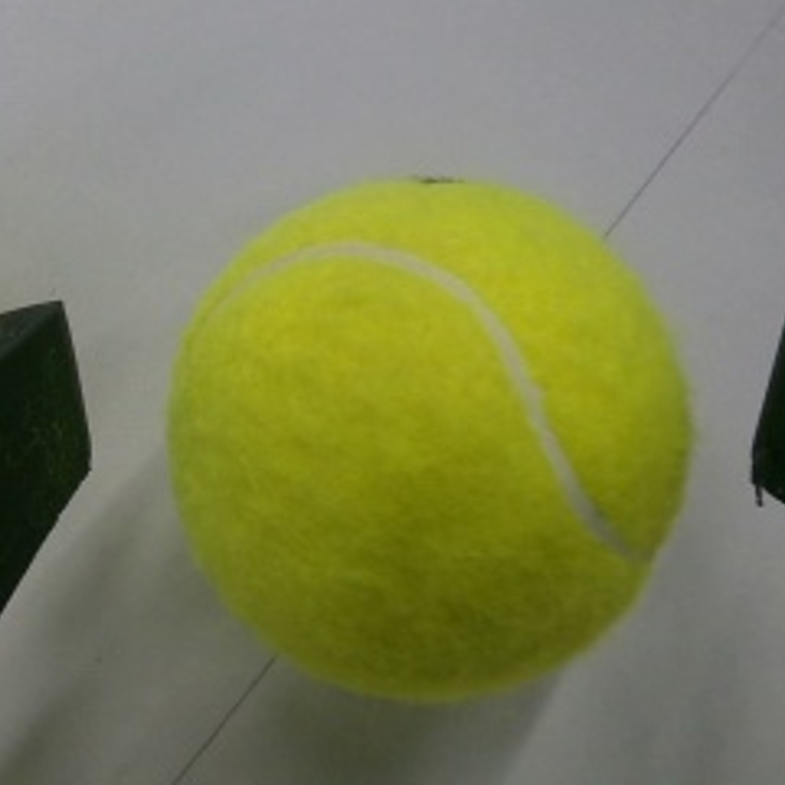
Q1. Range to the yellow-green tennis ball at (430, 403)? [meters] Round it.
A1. 0.06

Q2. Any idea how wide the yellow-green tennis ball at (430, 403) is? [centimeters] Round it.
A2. 6

